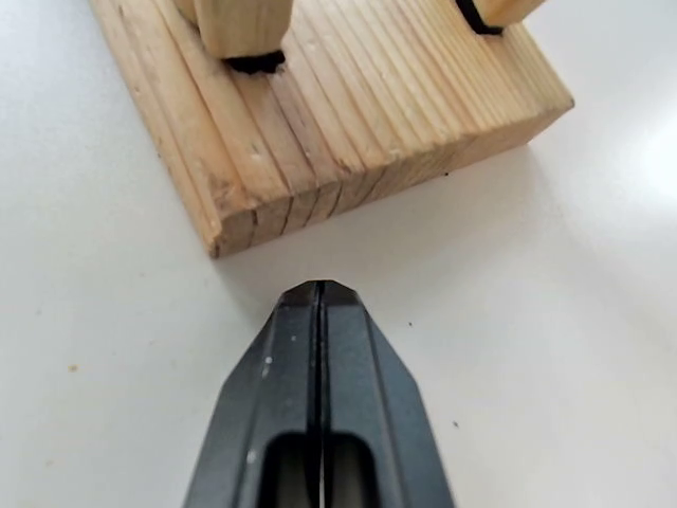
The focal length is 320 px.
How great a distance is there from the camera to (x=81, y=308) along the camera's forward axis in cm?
7.9

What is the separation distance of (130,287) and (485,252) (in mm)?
116

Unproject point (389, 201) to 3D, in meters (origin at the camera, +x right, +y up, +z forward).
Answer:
(0.020, 0.025, 0.114)

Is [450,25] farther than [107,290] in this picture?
Yes

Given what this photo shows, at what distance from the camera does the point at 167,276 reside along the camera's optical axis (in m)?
0.086

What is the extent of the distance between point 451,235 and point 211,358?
90 mm

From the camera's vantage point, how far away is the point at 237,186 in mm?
77

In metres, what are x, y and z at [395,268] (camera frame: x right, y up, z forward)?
(0.020, 0.001, 0.107)

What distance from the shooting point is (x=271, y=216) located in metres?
0.084

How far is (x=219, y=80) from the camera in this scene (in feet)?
0.275

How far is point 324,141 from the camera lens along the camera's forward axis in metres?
0.087

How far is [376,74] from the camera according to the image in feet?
0.331

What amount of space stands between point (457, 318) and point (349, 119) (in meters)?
0.072

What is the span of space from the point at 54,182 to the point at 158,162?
0.086 feet

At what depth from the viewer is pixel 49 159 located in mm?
86

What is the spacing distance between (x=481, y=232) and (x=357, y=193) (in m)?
0.056

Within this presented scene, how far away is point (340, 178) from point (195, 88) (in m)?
0.043

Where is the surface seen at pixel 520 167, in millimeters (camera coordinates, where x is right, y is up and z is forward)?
(81, 45, 140)

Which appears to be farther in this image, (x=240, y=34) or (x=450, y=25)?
(x=450, y=25)

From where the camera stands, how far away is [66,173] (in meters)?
0.086

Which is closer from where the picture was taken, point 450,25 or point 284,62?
point 284,62
